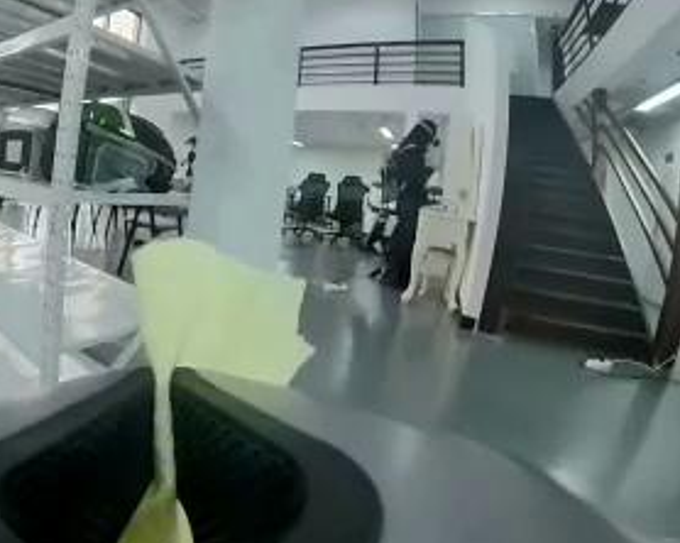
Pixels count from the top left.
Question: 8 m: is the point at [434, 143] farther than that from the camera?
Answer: no

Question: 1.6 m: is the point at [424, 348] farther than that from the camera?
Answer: yes

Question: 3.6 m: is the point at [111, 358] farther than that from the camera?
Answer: no

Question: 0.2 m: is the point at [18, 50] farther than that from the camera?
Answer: yes

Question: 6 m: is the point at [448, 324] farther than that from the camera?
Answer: no

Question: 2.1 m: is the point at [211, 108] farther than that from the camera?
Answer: no

